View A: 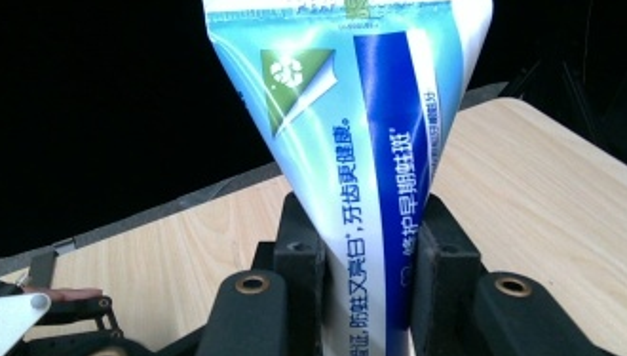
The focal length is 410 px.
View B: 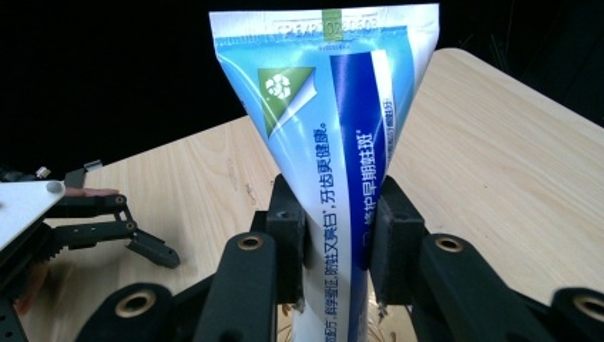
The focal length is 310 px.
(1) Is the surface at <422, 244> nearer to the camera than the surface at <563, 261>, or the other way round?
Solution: the surface at <422, 244>
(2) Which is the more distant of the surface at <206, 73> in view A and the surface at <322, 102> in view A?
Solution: the surface at <206, 73> in view A
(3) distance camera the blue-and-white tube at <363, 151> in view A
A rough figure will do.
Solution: about 0.08m
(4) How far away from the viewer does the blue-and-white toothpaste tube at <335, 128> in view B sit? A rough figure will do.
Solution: about 0.08m
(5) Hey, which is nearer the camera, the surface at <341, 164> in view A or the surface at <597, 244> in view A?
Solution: the surface at <341, 164> in view A
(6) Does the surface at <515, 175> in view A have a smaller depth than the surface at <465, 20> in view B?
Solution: yes
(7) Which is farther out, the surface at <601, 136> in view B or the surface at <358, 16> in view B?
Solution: the surface at <601, 136> in view B
